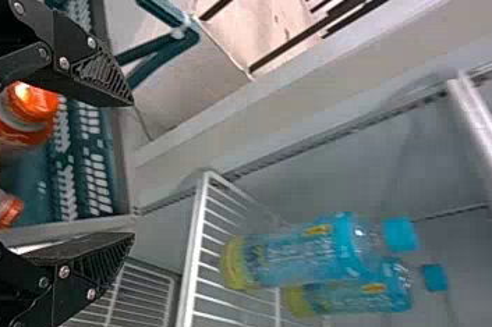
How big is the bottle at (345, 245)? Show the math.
Actual size ≈ 20.3 cm
Opposite edges: (221, 261), (416, 237)
Size in the image = √((416 − 221)² + (261 − 237)²) = 196 px
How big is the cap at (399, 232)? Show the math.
Actual size ≈ 2.8 cm
Opposite edges: (398, 219), (401, 251)
Size in the image = √((401 − 398)² + (251 − 219)²) = 32 px
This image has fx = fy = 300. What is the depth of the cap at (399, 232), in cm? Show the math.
Distance = focal length × actual size / size in the image = 300 × 2.8 / 32 = 26.2 cm
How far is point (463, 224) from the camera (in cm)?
48.2
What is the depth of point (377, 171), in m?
0.405
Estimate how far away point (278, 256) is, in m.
0.313
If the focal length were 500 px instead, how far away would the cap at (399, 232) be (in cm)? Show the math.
Distance = focal length × actual size / size in the image = 500 × 2.8 / 32 = 43.8 cm
